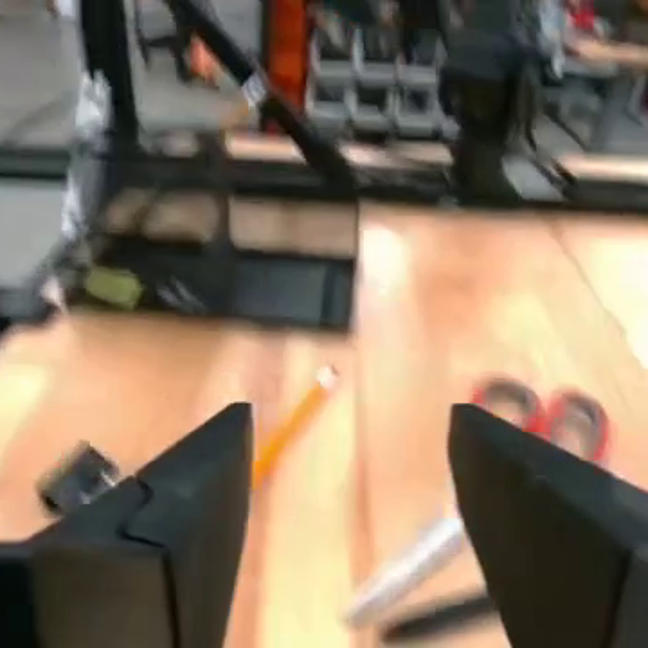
In this image, the black organizer at pixel (229, 252) sits on the gripper's left.
In the pointing direction, the distance still to close between the jaws and the black organizer at pixel (229, 252) is 36.0 centimeters.
